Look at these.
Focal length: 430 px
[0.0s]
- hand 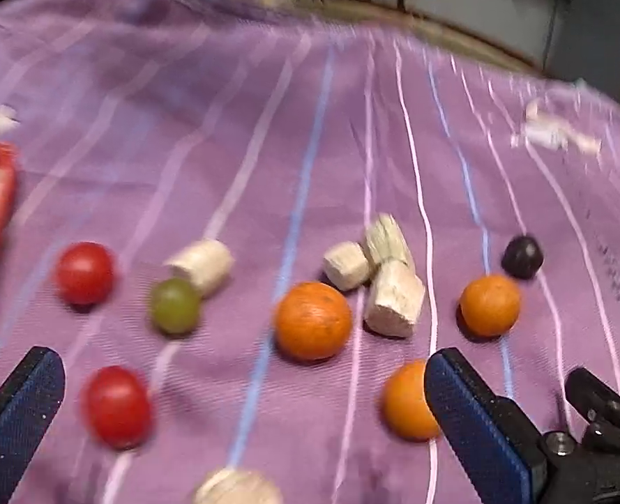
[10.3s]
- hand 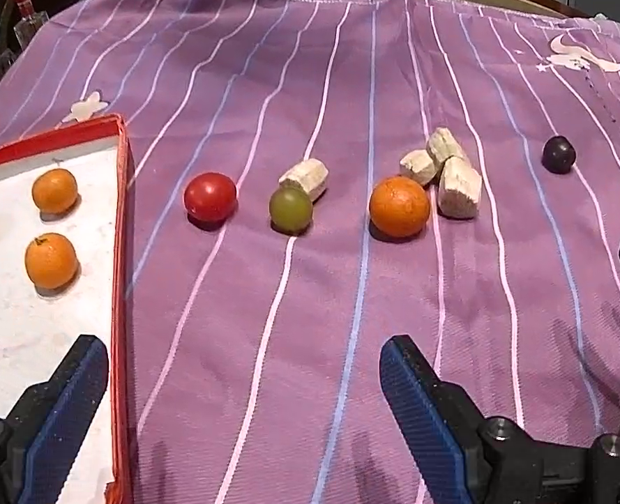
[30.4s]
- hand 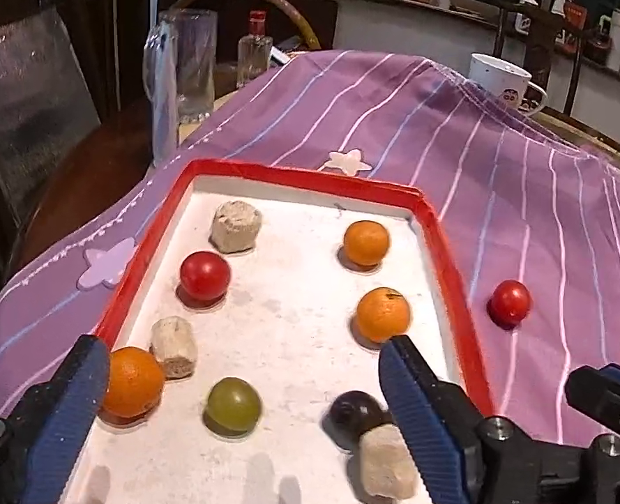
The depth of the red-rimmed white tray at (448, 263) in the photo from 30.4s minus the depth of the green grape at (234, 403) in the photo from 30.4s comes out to 10.1 centimeters.
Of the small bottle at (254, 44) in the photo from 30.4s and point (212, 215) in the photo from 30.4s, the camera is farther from the small bottle at (254, 44) in the photo from 30.4s.
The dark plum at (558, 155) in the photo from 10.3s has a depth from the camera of 28.0 centimeters.
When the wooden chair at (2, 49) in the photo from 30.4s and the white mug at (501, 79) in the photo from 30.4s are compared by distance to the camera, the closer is the wooden chair.
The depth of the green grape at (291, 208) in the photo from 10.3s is 24.4 centimeters.
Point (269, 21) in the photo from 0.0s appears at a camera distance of 49.0 centimeters.
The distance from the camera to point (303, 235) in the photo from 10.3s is 25.3 centimeters.
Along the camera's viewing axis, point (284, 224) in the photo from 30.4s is 33.7 centimeters out.
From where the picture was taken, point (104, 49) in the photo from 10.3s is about 41.3 centimeters away.
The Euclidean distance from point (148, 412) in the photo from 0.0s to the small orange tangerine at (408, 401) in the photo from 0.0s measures 10.4 centimeters.
